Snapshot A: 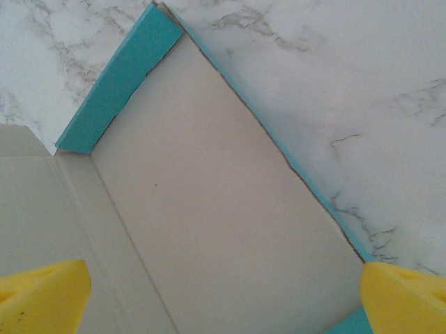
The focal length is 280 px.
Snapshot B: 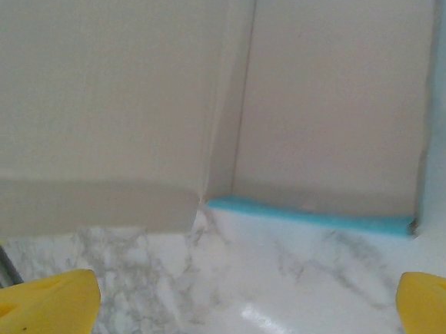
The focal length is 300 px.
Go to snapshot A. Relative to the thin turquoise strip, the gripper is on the right.
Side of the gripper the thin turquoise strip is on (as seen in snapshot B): right
